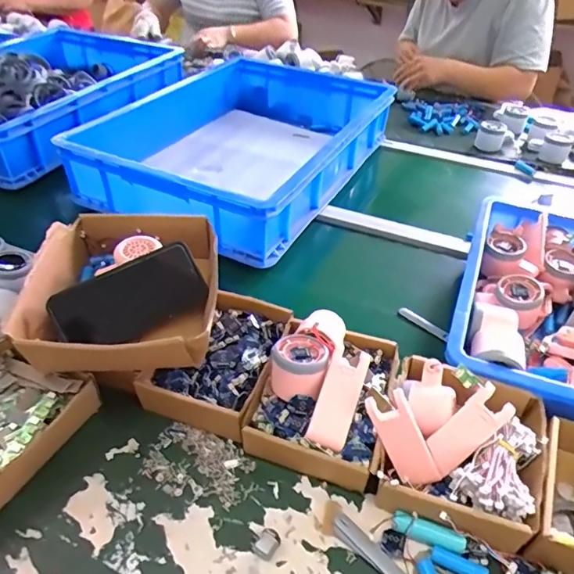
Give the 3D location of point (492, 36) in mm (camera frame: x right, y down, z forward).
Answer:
(518, -633, 1218)

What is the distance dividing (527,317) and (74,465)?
572mm

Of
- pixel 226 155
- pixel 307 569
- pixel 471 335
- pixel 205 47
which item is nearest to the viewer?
pixel 307 569

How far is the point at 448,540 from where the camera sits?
44.3 centimetres

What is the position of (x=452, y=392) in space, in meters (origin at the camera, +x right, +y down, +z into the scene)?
(0.176, 0.112, 0.512)

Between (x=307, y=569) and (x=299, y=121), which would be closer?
(x=307, y=569)

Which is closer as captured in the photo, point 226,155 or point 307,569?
point 307,569

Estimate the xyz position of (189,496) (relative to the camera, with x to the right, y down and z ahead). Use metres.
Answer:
(-0.098, 0.210, 0.484)

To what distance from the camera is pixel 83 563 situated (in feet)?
1.42

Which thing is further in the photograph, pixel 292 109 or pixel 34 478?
pixel 292 109

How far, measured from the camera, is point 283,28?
1.54m

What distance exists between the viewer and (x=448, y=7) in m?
1.33

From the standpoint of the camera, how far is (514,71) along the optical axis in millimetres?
1217

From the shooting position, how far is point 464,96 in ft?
4.27

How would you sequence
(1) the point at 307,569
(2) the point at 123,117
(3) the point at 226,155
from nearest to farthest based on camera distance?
(1) the point at 307,569 → (2) the point at 123,117 → (3) the point at 226,155

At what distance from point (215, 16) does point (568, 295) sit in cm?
140.5

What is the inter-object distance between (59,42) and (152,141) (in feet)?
1.73

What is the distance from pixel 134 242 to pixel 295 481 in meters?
0.34

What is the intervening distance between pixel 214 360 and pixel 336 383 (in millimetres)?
160

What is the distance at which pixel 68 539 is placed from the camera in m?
0.45

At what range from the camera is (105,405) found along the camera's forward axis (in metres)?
0.56

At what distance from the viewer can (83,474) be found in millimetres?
494

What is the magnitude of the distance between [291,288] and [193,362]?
33.8 cm
